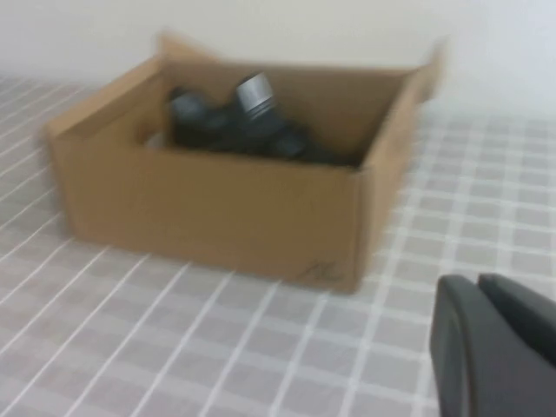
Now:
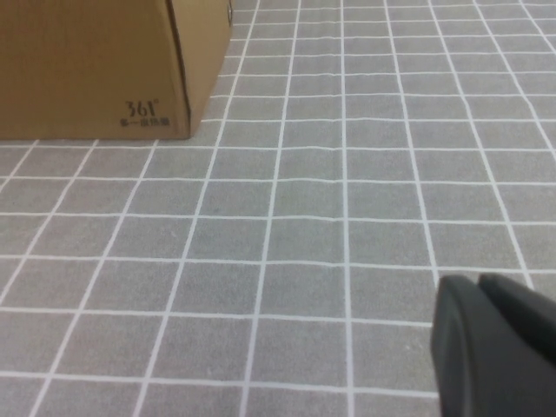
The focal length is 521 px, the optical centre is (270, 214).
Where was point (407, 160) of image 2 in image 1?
out of view
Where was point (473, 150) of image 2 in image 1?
out of view
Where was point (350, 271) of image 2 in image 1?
out of view
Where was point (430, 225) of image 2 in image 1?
out of view
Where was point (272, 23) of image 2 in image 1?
[435, 178]
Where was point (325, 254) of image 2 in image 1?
out of view
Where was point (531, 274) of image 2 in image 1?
out of view
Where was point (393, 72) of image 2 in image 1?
out of view
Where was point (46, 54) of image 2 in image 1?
[254, 216]
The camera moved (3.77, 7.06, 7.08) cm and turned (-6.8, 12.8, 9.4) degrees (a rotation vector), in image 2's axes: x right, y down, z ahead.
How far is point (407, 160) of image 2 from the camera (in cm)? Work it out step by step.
Match in image 1: out of view, so can't triangulate
Depth by eye ~ 37.5 cm
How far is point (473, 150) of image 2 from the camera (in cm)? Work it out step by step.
Match in image 1: out of view, so can't triangulate
Depth by eye ~ 37.9 cm
